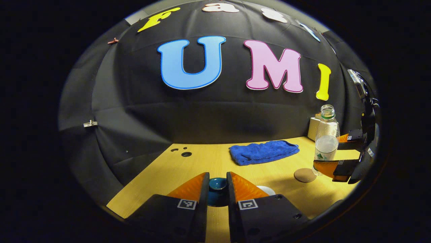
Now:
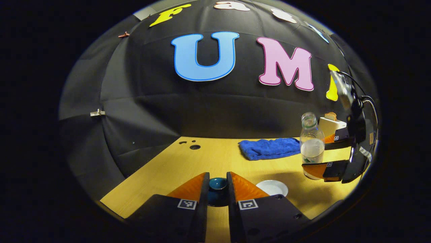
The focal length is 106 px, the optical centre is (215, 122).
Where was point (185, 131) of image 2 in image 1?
[176, 138]
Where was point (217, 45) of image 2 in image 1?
[203, 51]
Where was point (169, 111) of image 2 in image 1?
[159, 119]
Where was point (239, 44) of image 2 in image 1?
[225, 48]
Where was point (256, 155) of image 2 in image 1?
[246, 160]
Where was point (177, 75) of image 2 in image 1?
[164, 83]
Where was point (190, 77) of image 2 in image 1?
[177, 85]
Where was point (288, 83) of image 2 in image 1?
[276, 87]
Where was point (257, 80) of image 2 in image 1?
[244, 86]
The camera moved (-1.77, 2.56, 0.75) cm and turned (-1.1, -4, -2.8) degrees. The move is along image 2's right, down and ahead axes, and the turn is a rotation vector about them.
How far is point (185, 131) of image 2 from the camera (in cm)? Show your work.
In image 1: (176, 138)
Lens distortion: small
Corrected for the turn = (176, 138) rotated by (1.1, 4, 2.8) degrees = (184, 134)
Shift in y = 134 - 131 = 3 px, too small to triangulate
Estimated depth: about 60.8 cm
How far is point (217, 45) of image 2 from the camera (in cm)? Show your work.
In image 1: (203, 51)
Lens distortion: too large to triangulate
Estimated depth: about 36.2 cm
